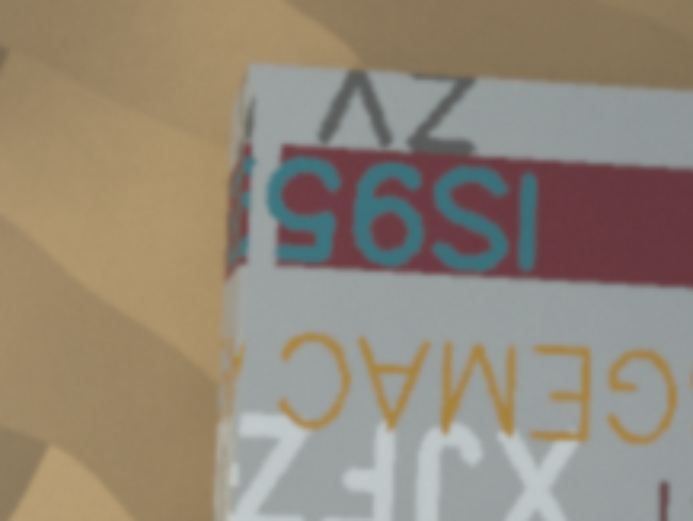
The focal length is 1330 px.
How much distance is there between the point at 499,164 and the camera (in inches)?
6.58

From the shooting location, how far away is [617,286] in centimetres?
16.8

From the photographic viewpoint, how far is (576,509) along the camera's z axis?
0.537 ft

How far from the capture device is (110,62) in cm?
18.7

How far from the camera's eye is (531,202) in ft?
0.55

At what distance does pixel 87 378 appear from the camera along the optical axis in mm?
181
